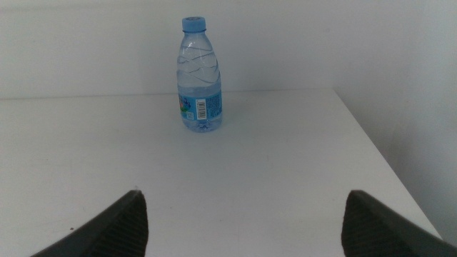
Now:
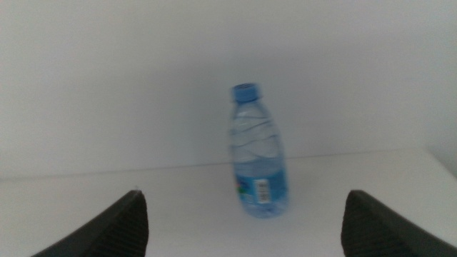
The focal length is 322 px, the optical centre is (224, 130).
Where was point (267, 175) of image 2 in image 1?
[206, 96]
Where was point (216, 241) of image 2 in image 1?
[161, 148]
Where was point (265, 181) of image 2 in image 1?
[205, 101]
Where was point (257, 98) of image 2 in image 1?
[202, 30]
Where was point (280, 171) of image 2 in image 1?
[218, 94]
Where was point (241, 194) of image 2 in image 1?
[183, 112]
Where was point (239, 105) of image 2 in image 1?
[186, 35]
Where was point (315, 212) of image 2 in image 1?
[242, 130]
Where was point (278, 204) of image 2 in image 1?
[213, 121]
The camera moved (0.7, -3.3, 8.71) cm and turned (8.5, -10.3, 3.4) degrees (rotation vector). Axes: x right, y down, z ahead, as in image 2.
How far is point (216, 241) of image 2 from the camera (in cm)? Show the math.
Same point in image 1: (161, 148)
Lens distortion: small
With the camera's turn undone = (161, 148) rotated by (-8.5, 10.3, -3.4) degrees = (222, 198)
Disparity in y = 198 - 241 = -43 px
Pixels from centre = 198 - 130 = 68 px
Depth = (focal length * move down - pixels from centre * move ahead) / disparity = (322 * (-3.3) - 68 * 8.71) / (-43) = (-1062.6 - 592.28) / (-43) = -1654.88 / (-43) = 38.5 cm
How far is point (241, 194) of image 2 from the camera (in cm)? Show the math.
Same point in image 1: (183, 112)
Lens distortion: small
With the camera's turn undone = (183, 112) rotated by (-8.5, 10.3, -3.4) degrees = (242, 161)
Disparity in y = 161 - 194 = -33 px
Pixels from centre = 161 - 130 = 31 px
Depth = (focal length * move down - pixels from centre * move ahead) / disparity = (322 * (-3.3) - 31 * 8.71) / (-33) = (-1062.6 - 270.01) / (-33) = -1332.61 / (-33) = 40.4 cm
